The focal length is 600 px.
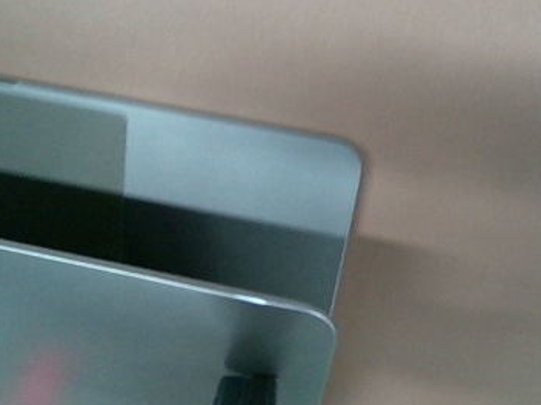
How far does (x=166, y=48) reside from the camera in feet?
0.679

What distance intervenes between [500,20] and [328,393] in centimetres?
15.9

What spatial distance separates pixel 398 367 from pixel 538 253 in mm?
71

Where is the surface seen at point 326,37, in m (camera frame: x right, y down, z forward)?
(0.019, -0.055, 0.197)

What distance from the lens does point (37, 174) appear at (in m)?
0.222

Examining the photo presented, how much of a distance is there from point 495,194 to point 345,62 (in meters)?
0.071

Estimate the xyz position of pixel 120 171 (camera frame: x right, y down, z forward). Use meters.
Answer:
(-0.054, -0.011, 0.216)

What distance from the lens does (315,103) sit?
206 mm

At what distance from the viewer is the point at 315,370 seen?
15.4 centimetres

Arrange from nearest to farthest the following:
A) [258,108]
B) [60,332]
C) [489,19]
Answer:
1. [60,332]
2. [489,19]
3. [258,108]

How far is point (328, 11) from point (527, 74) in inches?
2.71

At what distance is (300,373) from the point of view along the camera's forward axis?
156mm

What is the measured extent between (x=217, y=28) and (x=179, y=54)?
1.7 cm

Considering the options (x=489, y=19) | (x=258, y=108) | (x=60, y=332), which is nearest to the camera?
(x=60, y=332)

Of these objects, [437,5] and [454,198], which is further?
[454,198]

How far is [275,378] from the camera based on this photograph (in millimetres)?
158

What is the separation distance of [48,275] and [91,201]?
0.243ft

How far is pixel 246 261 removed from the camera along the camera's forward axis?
0.726 feet

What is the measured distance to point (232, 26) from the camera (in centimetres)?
20.1

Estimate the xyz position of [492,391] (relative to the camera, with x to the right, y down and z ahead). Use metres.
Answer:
(0.089, 0.076, 0.236)

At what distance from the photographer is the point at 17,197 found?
22.7 cm

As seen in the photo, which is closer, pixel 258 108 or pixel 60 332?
pixel 60 332

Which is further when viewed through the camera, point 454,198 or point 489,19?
point 454,198
